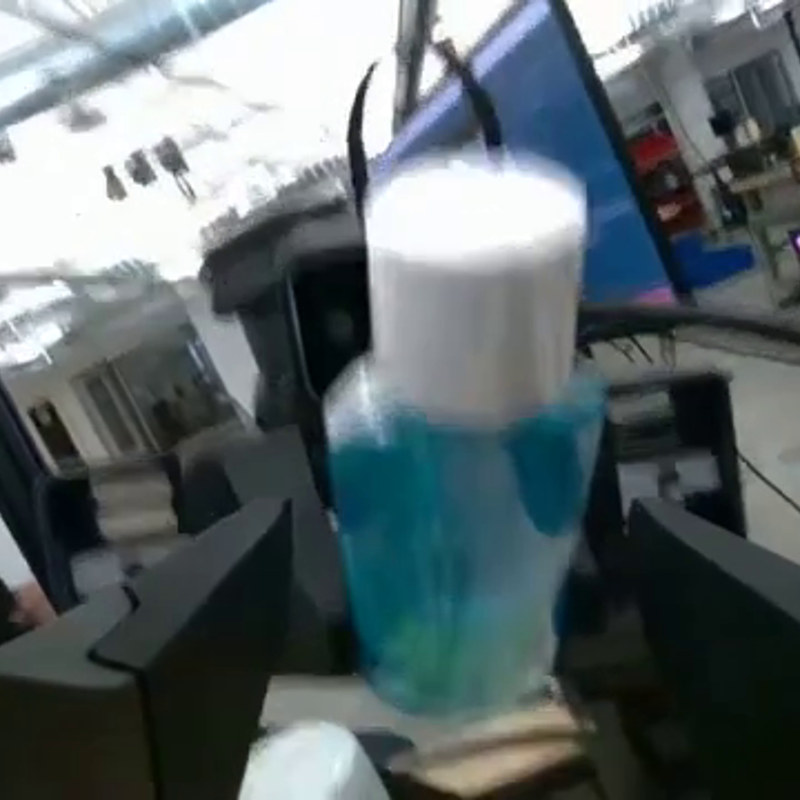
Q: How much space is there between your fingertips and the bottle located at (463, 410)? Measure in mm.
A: 37
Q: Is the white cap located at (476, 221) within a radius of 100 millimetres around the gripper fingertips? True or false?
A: True
